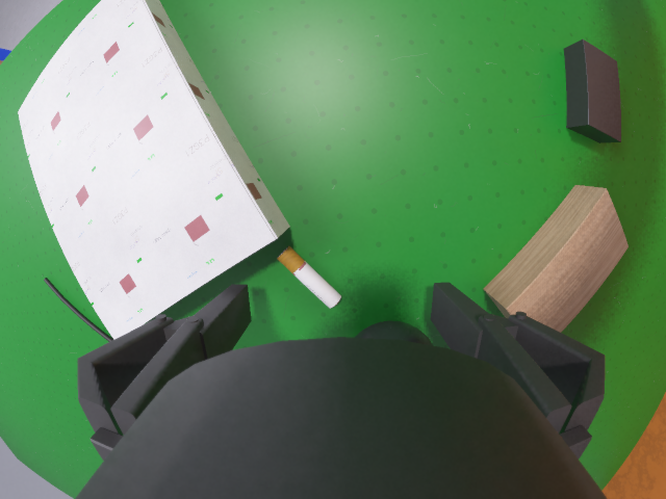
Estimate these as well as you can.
lateral delta fingertips to the block @ (592,93)
Answer in cm. right by 16.6
gripper to the book: go left or go right? left
The block @ (563,260): lateral and vertical shift needed to align the TCP (cm)? right by 13.3, then up by 2.5
Is the spot at pixel (454,164) on the gripper's right or left side? right
Should the hand be moved left or right to match up with the battery? left
Robot: what's my move to the spot at pixel (641,306) in my own frame, on all axes (cm)? right by 31.7, then down by 3.4, then forward by 2.5
The spot at pixel (643,152) — left of the gripper or not? (Y/N) N
